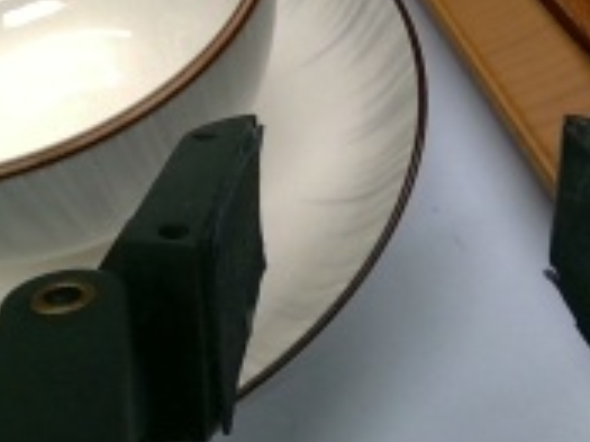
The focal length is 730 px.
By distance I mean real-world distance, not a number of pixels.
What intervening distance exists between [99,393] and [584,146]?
0.223 ft

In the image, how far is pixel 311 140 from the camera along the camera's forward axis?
19.6 cm

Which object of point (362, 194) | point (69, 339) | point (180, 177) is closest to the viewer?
point (69, 339)

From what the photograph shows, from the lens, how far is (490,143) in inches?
7.79

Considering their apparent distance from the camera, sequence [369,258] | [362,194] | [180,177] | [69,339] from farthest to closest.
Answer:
[362,194] > [369,258] > [180,177] > [69,339]

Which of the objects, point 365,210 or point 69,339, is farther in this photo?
point 365,210

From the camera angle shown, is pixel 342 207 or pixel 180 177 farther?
pixel 342 207

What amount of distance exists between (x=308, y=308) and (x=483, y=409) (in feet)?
0.15

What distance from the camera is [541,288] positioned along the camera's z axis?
17.6cm

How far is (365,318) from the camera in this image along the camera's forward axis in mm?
174

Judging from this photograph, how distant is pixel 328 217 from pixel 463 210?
3.7 centimetres

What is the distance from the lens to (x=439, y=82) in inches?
8.24

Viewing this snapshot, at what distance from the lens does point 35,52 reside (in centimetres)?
19.7

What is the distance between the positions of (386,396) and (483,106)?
0.289 feet

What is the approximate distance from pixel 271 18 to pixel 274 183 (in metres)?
0.05

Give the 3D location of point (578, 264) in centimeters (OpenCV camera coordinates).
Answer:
(3.9, 0.6, 9.9)

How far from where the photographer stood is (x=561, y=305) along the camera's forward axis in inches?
6.85

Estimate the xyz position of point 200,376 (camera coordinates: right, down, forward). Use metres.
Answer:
(-0.010, 0.017, 0.082)

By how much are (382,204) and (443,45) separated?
0.08 metres

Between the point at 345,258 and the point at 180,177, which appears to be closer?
the point at 180,177

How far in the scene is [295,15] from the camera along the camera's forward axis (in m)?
0.21

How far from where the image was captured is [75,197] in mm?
127

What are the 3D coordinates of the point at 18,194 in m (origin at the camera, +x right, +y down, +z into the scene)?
(-0.043, -0.005, 0.120)
